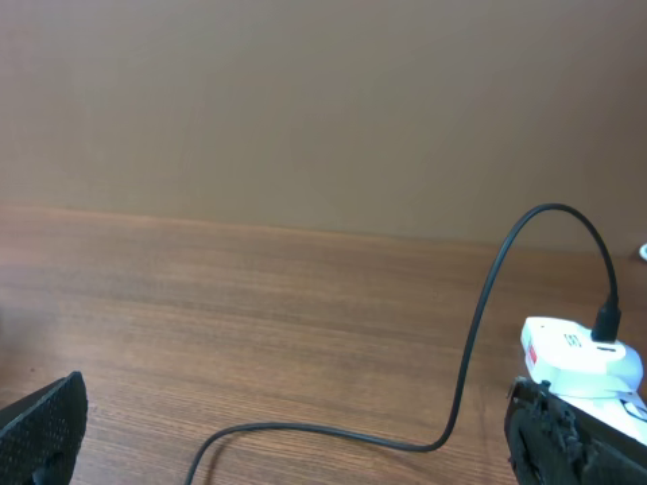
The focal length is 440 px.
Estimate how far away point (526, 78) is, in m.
0.51
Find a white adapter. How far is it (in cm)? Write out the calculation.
Position in the image: (591, 369)
Endpoints: (576, 396), (585, 327)
Apparent span = sqrt((585 - 576)^2 + (396 - 327)^2) = 70 px
Physical span: about 5.2 cm
Distance = focal length * physical span / apparent span = 440 * 5.2 / 70 = 32.7 cm
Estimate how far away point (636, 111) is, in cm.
49.5
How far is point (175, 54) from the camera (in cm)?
57.9
